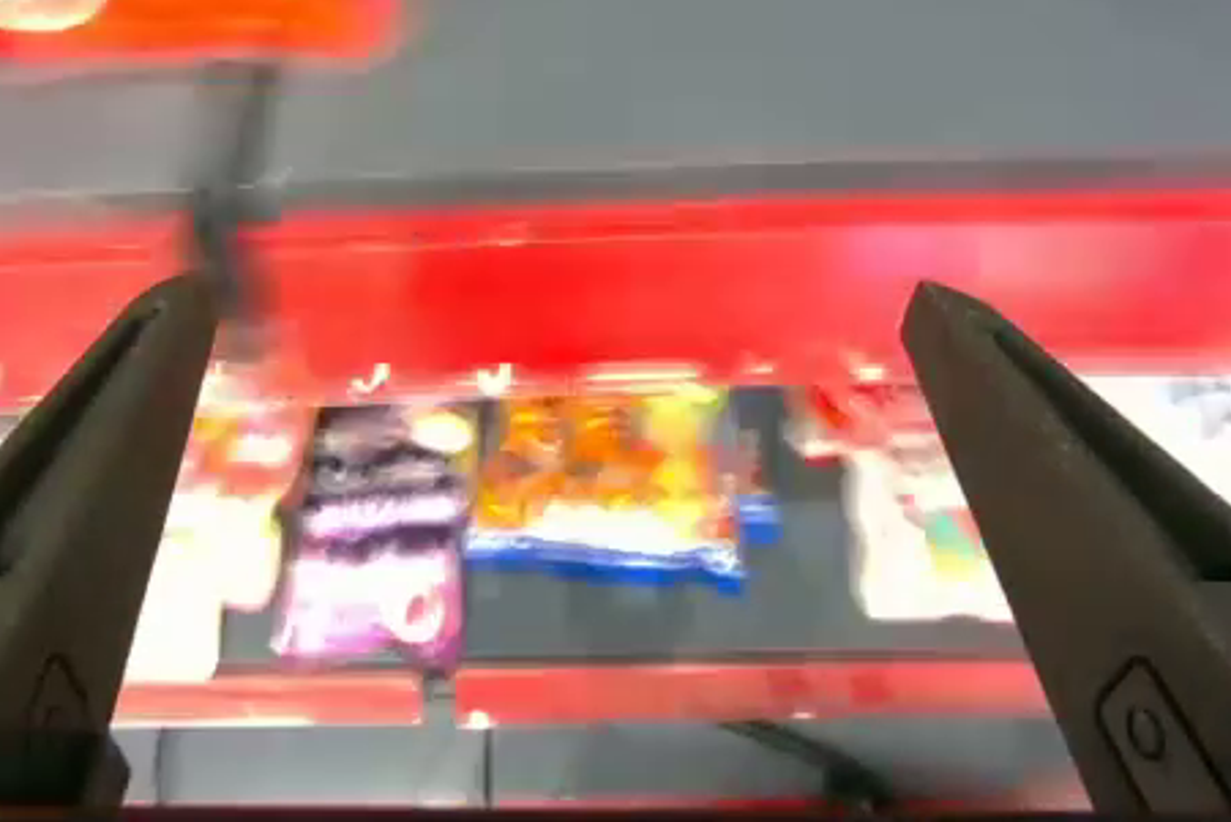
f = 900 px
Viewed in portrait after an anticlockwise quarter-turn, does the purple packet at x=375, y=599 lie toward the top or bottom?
Bottom
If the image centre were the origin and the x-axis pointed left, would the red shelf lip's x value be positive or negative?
Negative
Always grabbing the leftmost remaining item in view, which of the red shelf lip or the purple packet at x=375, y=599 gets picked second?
The red shelf lip
